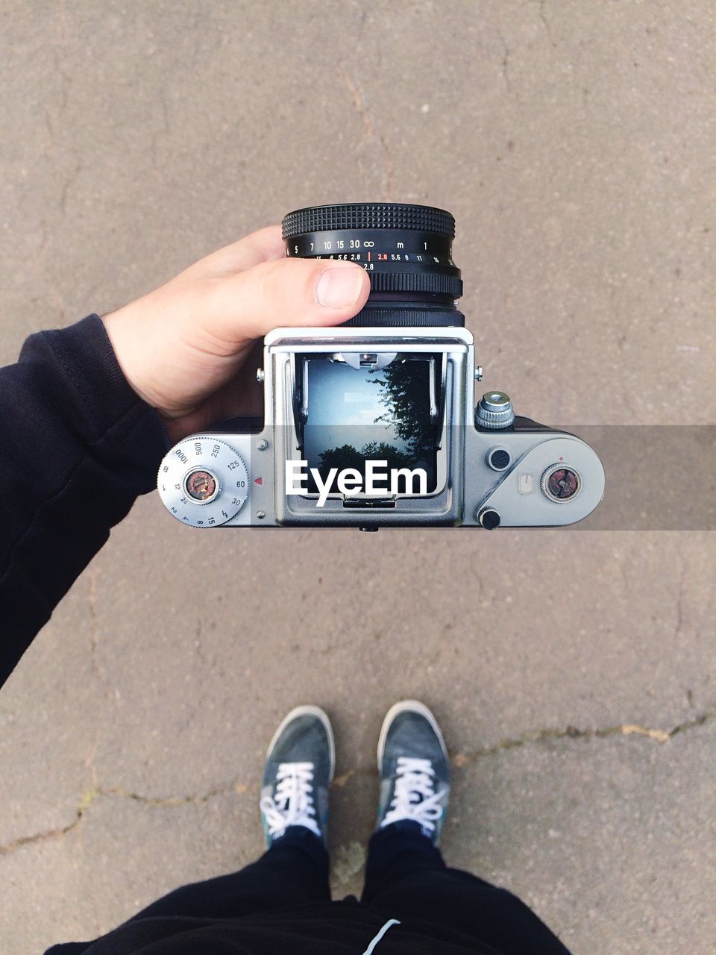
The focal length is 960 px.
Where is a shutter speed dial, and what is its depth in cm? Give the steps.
Location: (203, 481)
Edge pixels: (174, 445), (231, 518)
Apparent span = √((231 - 174)² + (518 - 445)²) = 93 px
Real span ≈ 3.3 cm
Distance = focal length · real span / apparent span = 960 · 3.3 / 93 = 34.1 cm
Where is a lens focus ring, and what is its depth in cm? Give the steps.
Location: (368, 218)
Edge pixels: (283, 220), (452, 218)
Apparent span = √((452 - 283)² + (220 - 218)²) = 169 px
Real span ≈ 6.0 cm
Distance = focal length · real span / apparent span = 960 · 6.0 / 169 = 34.1 cm
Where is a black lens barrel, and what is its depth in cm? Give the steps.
Location: (385, 258)
Edge pixels: (296, 210), (459, 296)
Apparent span = √((459 - 296)² + (296 - 210)²) = 184 px
Real span ≈ 6.6 cm
Distance = focal length · real span / apparent span = 960 · 6.6 / 184 = 34.4 cm
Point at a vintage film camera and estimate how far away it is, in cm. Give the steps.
Location: (380, 409)
Edge pixels: (174, 447), (597, 459)
Apparent span = √((597 - 174)² + (459 - 447)²) = 423 px
Real span ≈ 15.1 cm
Distance = focal length · real span / apparent span = 960 · 15.1 / 423 = 34.3 cm
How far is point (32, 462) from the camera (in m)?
0.380
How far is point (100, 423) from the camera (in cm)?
39.2
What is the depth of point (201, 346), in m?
0.393
